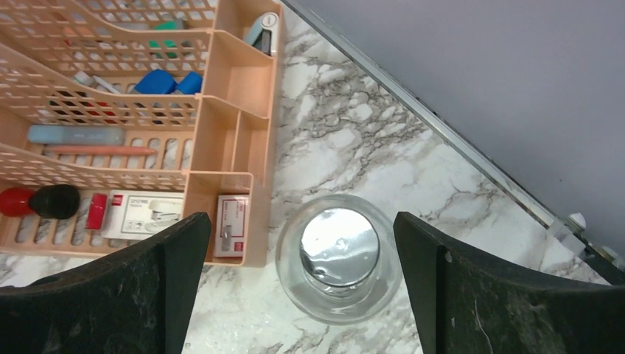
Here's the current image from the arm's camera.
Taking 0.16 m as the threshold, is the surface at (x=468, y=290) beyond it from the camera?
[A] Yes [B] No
B
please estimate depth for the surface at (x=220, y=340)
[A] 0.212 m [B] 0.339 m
B
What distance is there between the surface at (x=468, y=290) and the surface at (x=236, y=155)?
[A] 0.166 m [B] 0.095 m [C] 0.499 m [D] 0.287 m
D
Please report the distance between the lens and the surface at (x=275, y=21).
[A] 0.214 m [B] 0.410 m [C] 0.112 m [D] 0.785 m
B
